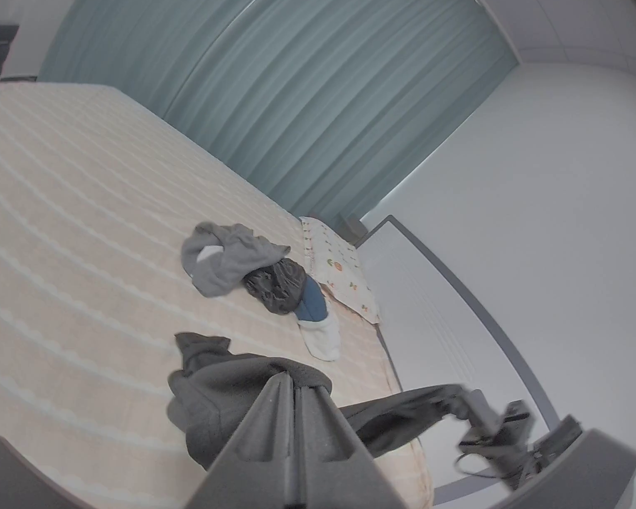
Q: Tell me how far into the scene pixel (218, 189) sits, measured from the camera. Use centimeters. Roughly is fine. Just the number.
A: 83
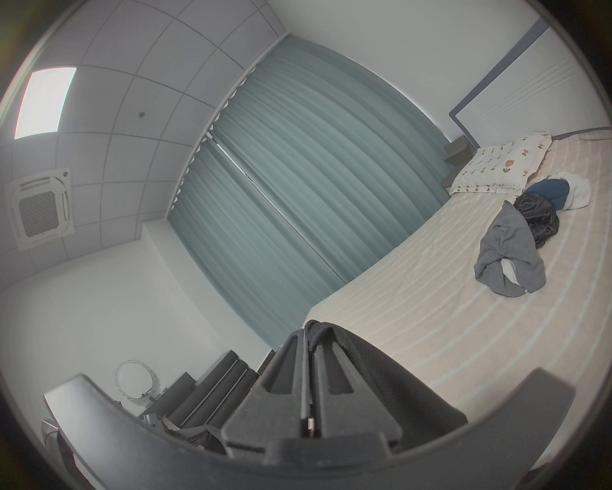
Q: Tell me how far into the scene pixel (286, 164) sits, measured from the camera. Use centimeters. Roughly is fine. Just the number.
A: 155
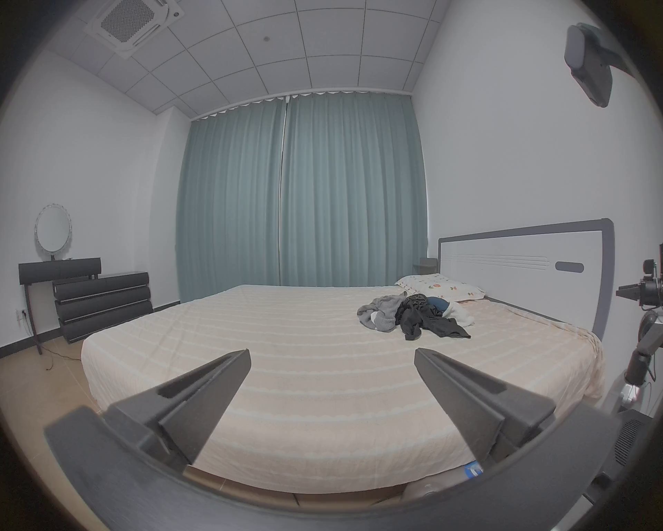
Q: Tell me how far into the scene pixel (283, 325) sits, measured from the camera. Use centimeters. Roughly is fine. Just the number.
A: 74
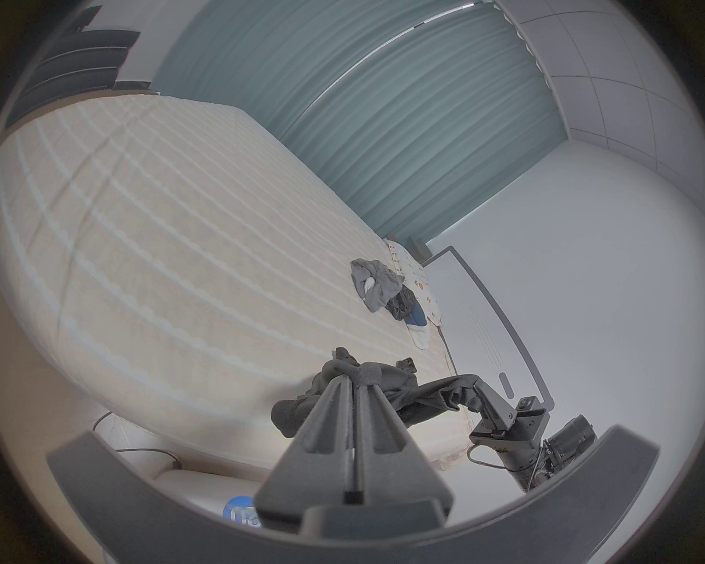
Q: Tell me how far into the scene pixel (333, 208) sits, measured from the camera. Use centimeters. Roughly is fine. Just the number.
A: 103
